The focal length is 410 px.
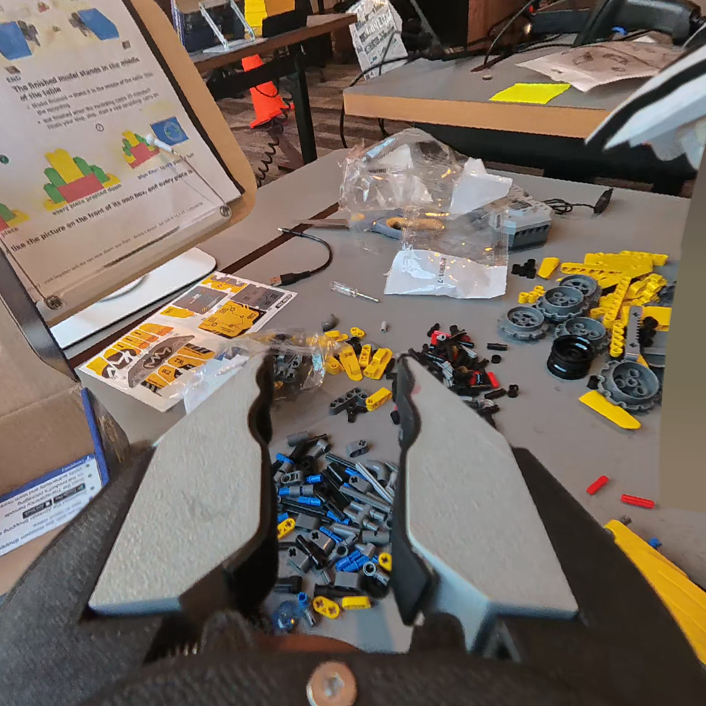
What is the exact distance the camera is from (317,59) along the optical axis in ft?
16.554

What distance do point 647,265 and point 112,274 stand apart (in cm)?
49.3

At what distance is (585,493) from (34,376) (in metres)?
0.371

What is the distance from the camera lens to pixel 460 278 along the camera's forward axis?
416 millimetres

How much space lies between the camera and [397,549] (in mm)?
72

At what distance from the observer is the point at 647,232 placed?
1.562ft

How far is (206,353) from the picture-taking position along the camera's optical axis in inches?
15.48

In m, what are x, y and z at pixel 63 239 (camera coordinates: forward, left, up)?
(0.362, 0.251, 0.095)

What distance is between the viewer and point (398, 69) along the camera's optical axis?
2.747ft

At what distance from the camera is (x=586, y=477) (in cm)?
26.2

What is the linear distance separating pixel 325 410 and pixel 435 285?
17.6 cm

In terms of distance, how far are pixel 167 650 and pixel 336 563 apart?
0.626 feet

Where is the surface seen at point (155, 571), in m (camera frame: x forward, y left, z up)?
(0.062, 0.032, -0.036)

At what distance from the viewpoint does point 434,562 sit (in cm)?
6.5

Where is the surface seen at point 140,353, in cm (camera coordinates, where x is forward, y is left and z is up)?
(40.3, 20.9, -0.3)

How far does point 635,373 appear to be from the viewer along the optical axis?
30.3cm

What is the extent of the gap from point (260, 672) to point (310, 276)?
0.452 m

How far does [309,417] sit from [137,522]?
251 mm
